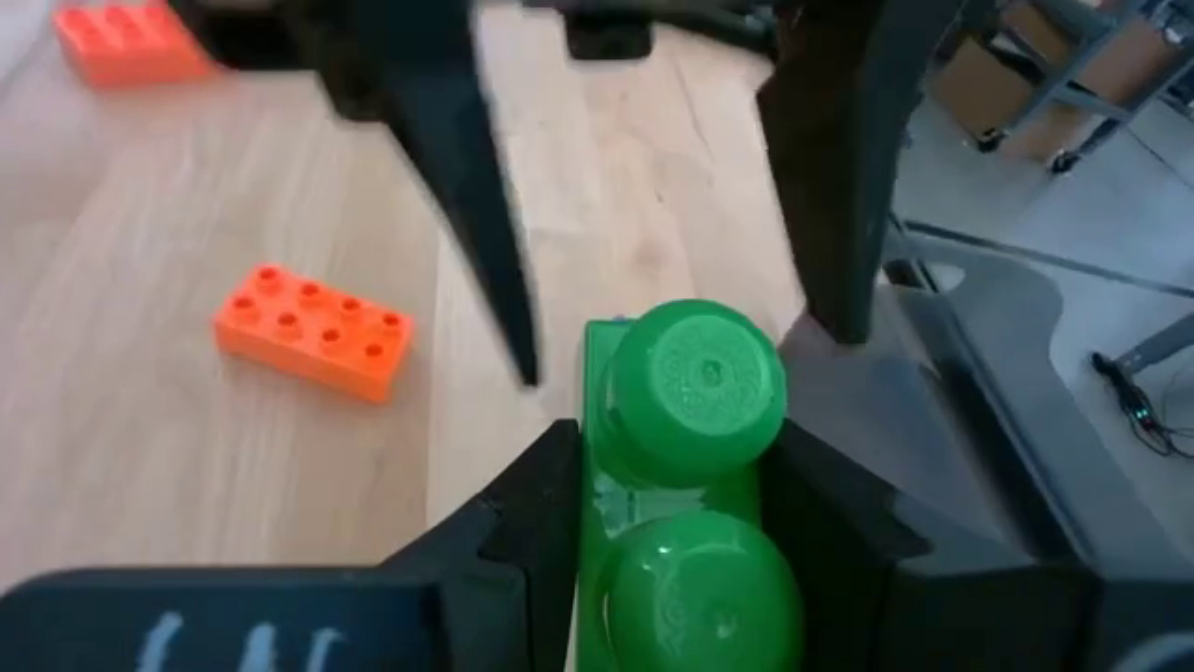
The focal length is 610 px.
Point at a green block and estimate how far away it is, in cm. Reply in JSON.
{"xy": [691, 607], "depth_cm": 7.4}
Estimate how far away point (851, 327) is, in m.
0.125
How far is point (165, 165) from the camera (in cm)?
26.7
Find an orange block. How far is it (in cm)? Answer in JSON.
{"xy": [333, 338], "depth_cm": 22.2}
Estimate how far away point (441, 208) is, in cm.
10.5
